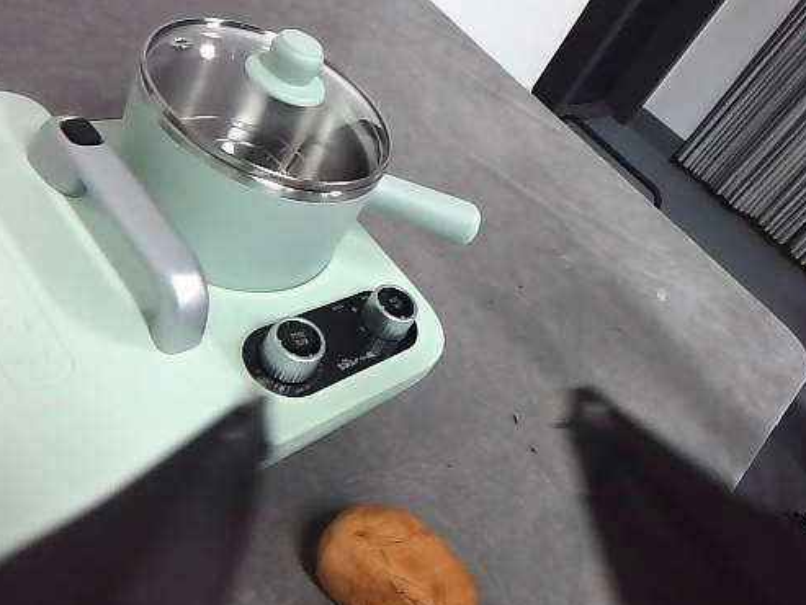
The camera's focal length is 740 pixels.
(1) length the lid @ [254, 98] please
Solution: It comes to about 15.3 centimetres.
(2) Depth estimate for the lid @ [254, 98], please.
Solution: Depth: 43.2 centimetres.
